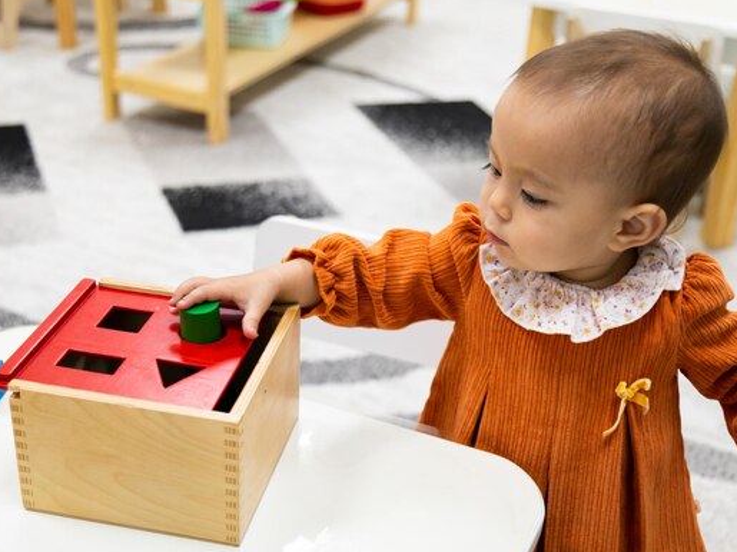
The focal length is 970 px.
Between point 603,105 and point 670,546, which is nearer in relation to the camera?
point 603,105

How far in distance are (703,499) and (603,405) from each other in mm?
681

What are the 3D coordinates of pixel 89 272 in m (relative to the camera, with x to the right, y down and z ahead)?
(-0.52, -0.01, 1.82)

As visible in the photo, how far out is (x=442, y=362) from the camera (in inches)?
37.1

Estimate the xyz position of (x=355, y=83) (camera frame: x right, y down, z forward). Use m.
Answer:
(-0.04, -0.55, 2.79)

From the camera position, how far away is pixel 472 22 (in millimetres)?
3355

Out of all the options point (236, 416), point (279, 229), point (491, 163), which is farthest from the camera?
point (279, 229)

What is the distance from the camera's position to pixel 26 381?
2.26ft

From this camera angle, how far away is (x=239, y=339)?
2.51ft

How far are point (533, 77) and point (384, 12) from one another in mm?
2801

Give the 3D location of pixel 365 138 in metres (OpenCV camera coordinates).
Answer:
(-0.01, -0.35, 2.46)

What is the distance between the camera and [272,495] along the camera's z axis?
2.49ft

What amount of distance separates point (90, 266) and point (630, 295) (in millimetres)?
1259

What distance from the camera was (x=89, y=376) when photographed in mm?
704

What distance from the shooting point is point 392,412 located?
1.53 meters

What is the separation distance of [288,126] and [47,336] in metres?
1.80

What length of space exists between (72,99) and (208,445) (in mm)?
2088

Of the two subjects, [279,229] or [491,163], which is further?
[279,229]

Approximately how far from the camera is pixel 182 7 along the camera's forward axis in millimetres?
3270

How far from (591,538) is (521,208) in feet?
1.00

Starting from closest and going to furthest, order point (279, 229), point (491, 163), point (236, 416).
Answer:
point (236, 416)
point (491, 163)
point (279, 229)

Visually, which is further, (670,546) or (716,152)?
(670,546)

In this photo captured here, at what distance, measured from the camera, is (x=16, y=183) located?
2122 mm
